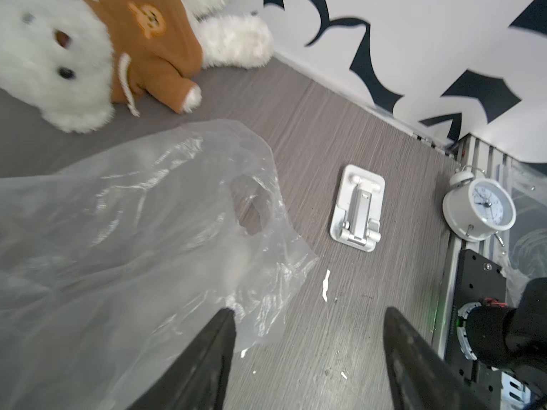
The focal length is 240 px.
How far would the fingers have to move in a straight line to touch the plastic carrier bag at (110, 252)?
10.7in
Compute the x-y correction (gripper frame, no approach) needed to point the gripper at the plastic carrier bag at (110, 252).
left 8.4in, down 3.6in
